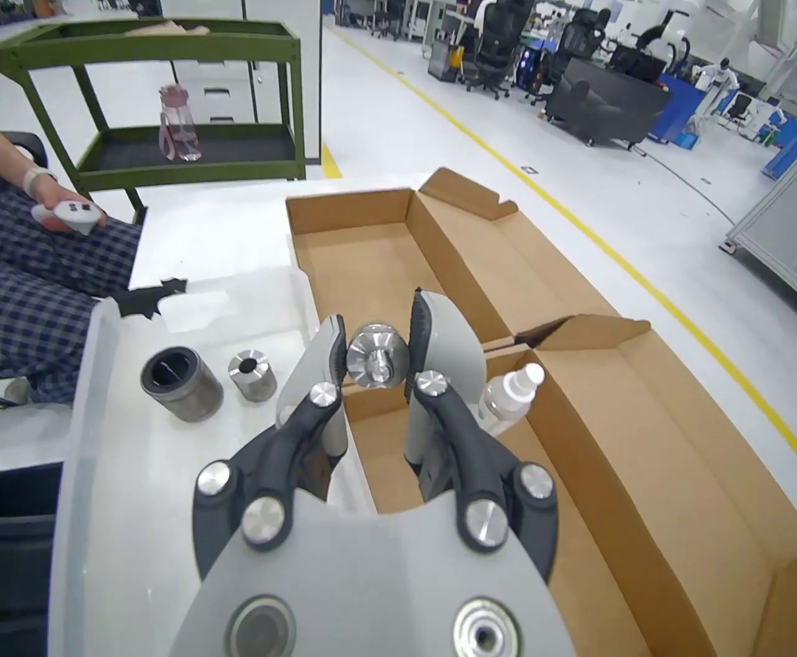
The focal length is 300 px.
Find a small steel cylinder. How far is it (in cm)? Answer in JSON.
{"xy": [252, 376], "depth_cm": 29.4}
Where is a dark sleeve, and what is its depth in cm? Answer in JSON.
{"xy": [181, 382], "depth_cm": 26.1}
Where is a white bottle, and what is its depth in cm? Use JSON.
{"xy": [507, 394], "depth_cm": 23.5}
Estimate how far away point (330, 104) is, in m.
2.65
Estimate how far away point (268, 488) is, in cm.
6.3
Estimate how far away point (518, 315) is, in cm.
36.5
